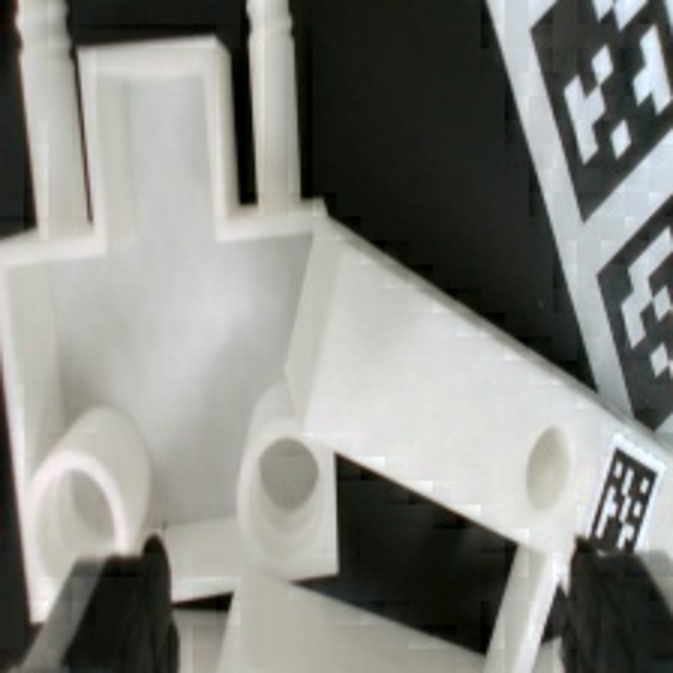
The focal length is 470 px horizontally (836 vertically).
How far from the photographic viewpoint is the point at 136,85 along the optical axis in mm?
165

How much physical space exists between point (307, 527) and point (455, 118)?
101 mm

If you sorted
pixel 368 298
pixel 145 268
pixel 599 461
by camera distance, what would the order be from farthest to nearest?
pixel 145 268, pixel 599 461, pixel 368 298

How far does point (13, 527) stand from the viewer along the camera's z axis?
0.600 ft

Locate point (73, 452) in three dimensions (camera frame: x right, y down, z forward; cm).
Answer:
(-8.8, 2.2, 15.8)

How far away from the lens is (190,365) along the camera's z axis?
0.179m

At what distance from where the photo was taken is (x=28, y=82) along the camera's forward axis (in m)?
0.153

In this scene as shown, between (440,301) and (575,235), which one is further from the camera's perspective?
(575,235)

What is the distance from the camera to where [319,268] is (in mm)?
134

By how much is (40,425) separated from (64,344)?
0.019 metres

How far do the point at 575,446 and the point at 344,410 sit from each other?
76 mm

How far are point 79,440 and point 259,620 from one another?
7.0 cm

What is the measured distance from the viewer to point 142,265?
0.173 metres

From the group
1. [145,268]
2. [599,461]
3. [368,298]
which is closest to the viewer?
[368,298]

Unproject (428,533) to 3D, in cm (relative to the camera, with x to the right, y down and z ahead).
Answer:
(3.6, 4.7, 19.7)

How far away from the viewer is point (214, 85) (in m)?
0.151

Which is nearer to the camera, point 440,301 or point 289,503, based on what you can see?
point 440,301

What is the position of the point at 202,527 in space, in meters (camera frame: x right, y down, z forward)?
(-0.054, 0.043, 0.184)

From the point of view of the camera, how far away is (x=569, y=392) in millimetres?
145

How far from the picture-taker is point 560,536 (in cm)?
15.5

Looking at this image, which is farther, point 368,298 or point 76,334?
point 76,334

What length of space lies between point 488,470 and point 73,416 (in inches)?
5.82

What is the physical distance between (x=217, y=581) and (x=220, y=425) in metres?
0.034
